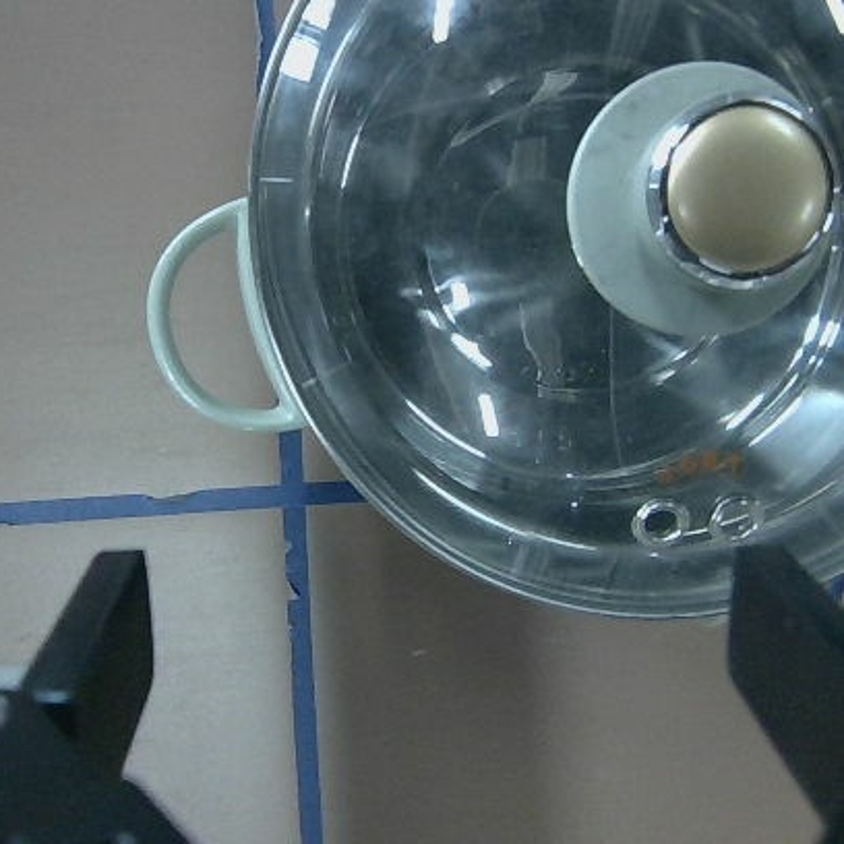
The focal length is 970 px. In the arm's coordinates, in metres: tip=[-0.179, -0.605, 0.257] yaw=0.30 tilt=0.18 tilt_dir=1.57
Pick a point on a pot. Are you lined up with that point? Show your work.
Pot: pixel (625, 218)
Going straight down, the gripper lands at: (395, 460)
Error right in the picture ≈ 0.055 m
Error up in the picture ≈ 0.066 m
Picture right, in the arm's axes = (cos(yaw), sin(yaw)) = (cos(0.30), sin(0.30)) = (0.955, 0.296)
Picture up, in the arm's axes = (-sin(yaw), cos(yaw)) = (-0.296, 0.955)
Move = error right × picture right + error up × picture up = 0.055 × (0.955, 0.296) + 0.066 × (-0.296, 0.955) = (0.033, 0.079) m
New position = tip + move = (-0.179, -0.605) + (0.033, 0.079) = (-0.146, -0.526) m
Length of the move = √(0.033² + 0.079²) = 0.086 m
Lined up (within 0.02 m)? 0.086 ≥ 0.02, so no
